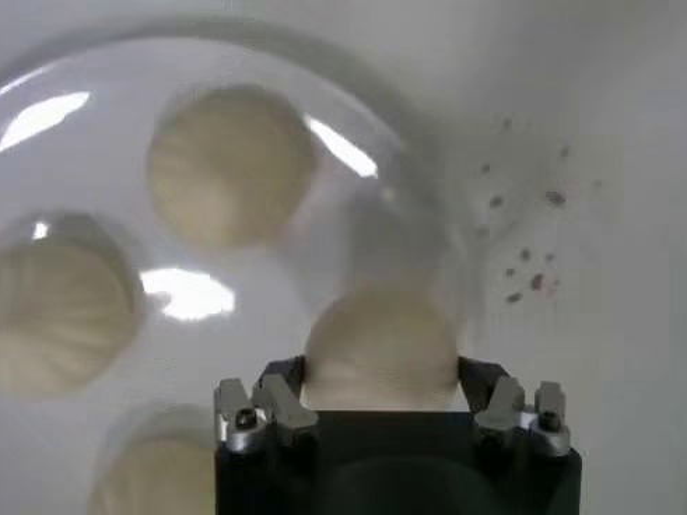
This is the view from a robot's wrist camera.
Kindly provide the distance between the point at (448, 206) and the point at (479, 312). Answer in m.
Straight line: 0.080 m.
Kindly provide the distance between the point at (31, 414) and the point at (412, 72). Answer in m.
Straight line: 0.331 m.
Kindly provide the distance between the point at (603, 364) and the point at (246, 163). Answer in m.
Straight line: 0.304 m.
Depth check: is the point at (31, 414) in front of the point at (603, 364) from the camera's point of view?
Yes.
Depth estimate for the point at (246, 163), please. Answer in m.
I'd estimate 0.293 m.
